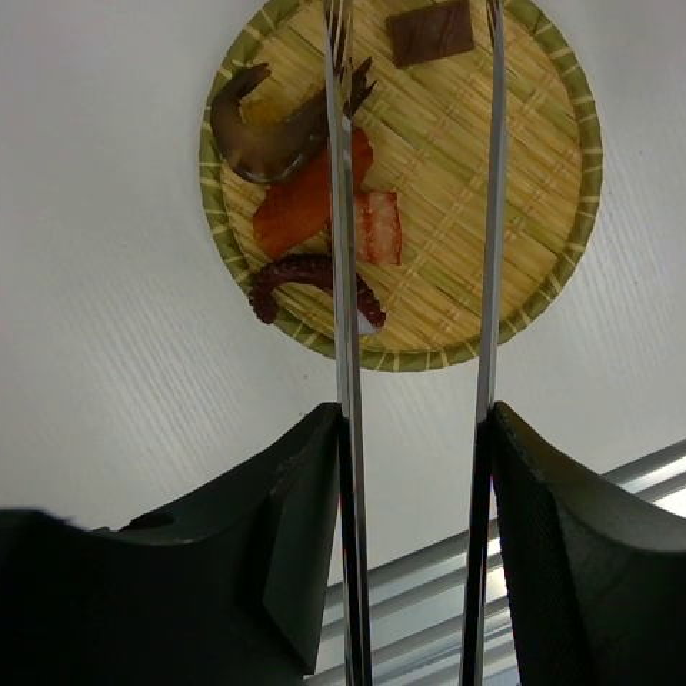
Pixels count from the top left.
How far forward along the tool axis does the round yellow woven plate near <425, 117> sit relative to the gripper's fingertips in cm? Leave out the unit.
15.9
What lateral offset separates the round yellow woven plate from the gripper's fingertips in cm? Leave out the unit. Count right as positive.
+0.5
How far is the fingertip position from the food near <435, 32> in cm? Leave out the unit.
16.8
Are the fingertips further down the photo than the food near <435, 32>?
yes
